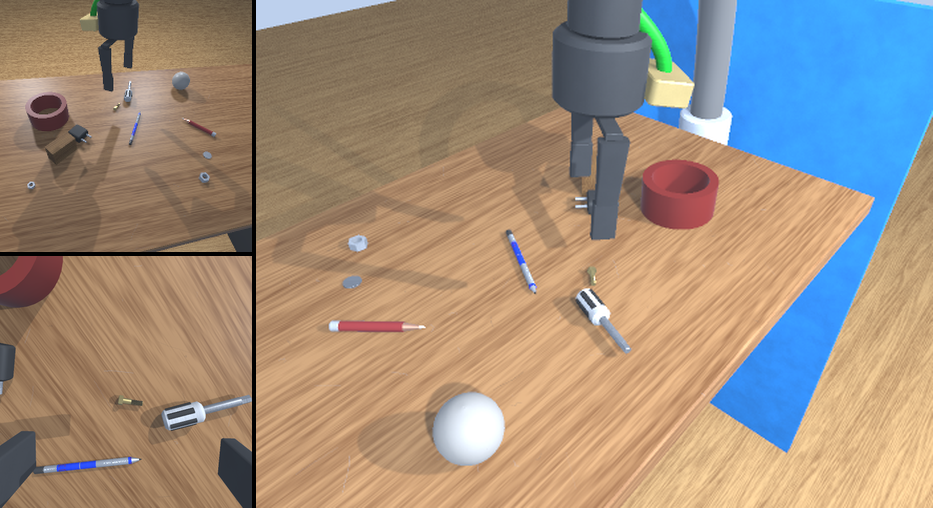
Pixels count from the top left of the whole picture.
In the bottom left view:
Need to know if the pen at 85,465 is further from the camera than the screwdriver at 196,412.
yes
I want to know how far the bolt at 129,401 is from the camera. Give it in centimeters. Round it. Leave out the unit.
21
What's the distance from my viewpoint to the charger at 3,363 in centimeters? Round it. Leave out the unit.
20
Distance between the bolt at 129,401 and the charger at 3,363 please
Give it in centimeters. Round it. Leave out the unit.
13
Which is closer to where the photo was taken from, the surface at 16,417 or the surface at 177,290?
surface at 177,290
